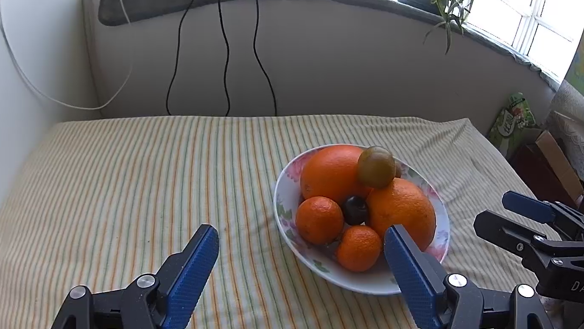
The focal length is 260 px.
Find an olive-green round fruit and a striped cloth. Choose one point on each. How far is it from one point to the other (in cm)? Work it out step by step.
Olive-green round fruit: at (375, 164), depth ≈ 20.1 cm
Striped cloth: at (110, 197), depth ≈ 22.4 cm
Difference in the image plane ≈ 26.9 cm
Depth difference = 22.4 - 20.1 = 2.3 cm
Straight-line distance = √(difference in the image plane² + depth difference²) = √(26.9² + 2.3²) = 27.0 cm
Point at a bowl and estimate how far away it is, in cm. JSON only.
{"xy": [378, 281], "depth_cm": 18.5}
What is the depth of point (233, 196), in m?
0.260
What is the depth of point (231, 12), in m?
0.399
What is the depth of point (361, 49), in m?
0.509
